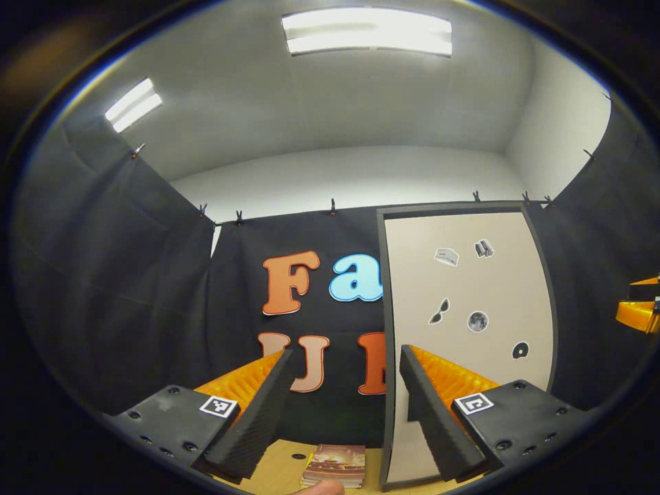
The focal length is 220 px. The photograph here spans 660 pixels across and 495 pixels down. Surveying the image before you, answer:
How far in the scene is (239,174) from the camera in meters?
1.802

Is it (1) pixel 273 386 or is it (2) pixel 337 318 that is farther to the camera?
(2) pixel 337 318

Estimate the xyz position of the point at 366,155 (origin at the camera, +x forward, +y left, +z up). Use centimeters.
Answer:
(176.6, -31.2, 92.7)

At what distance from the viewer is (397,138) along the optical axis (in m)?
1.744

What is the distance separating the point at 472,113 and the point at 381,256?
200.7 centimetres

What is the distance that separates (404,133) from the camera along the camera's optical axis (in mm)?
1678

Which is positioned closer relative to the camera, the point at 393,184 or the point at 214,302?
the point at 214,302

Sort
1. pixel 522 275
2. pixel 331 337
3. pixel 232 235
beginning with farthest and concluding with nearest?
pixel 232 235 > pixel 331 337 > pixel 522 275

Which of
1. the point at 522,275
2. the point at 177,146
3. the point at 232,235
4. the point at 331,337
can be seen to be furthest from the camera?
the point at 177,146

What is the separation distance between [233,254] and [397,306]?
84.6cm

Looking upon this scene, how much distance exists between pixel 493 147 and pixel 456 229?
2.229 metres

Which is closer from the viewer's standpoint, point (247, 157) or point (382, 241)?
point (382, 241)

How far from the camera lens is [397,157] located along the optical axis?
173.6 centimetres

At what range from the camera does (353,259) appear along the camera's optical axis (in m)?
0.872

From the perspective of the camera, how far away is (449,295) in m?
0.364

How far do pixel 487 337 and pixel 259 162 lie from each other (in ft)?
6.927

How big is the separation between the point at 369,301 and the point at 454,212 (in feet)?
1.567

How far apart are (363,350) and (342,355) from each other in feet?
0.245

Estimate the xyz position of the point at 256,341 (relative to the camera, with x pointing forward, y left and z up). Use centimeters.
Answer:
(78.3, 30.5, -42.8)

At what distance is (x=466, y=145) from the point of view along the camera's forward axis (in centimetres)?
169.4

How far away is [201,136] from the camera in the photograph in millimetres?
1486

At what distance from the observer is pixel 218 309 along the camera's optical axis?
2.731ft

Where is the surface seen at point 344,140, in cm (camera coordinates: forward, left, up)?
(179.3, -11.9, 110.9)
